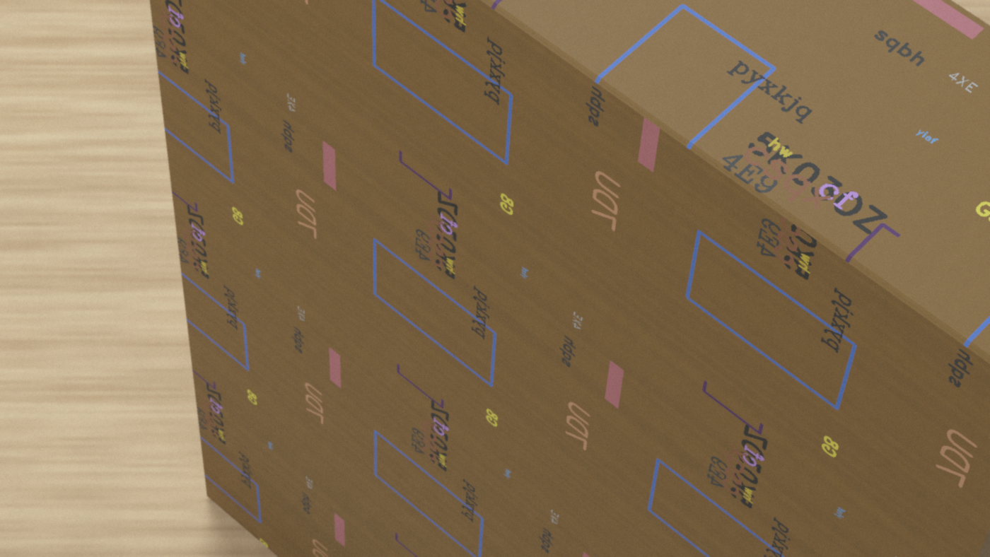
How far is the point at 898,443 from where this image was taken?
0.424 m

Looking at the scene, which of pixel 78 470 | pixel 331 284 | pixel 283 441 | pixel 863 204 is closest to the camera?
pixel 863 204

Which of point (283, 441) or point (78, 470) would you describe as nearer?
point (283, 441)

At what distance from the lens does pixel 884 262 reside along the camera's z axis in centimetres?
40.0

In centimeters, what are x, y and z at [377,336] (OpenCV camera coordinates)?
(-2.6, 1.3, 54.6)

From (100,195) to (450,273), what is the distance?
0.892 ft

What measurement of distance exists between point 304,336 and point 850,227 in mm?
200

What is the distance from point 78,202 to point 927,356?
1.308ft

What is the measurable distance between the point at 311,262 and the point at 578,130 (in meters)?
0.127

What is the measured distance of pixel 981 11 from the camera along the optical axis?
805 millimetres

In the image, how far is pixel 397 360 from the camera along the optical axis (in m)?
0.547

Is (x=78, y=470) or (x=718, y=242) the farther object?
(x=78, y=470)

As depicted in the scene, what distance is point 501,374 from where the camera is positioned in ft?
1.689

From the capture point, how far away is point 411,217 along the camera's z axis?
1.636ft

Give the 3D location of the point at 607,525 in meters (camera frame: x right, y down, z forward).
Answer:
(0.024, 0.052, 0.524)

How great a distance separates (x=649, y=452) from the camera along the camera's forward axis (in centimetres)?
49.0

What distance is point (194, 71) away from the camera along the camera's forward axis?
1.730 ft

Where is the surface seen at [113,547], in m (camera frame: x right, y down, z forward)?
(-0.104, 0.073, 0.683)

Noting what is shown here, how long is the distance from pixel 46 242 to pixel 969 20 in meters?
0.378

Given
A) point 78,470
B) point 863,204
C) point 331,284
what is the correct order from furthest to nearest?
point 78,470
point 331,284
point 863,204

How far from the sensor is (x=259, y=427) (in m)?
0.631

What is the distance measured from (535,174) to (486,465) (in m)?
0.112
